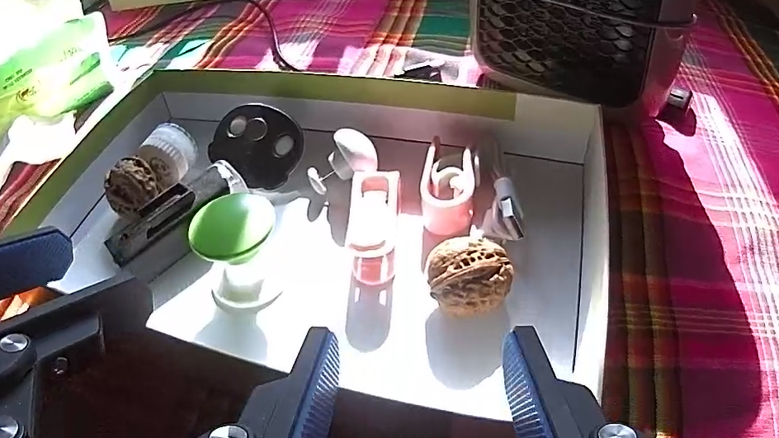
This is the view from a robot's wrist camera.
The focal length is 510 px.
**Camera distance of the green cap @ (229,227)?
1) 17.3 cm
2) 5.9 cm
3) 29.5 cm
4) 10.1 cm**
1) 17.3 cm

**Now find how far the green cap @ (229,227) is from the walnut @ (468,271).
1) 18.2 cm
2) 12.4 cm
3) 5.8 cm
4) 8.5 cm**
4) 8.5 cm

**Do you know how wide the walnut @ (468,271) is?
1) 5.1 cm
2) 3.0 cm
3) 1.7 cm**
2) 3.0 cm

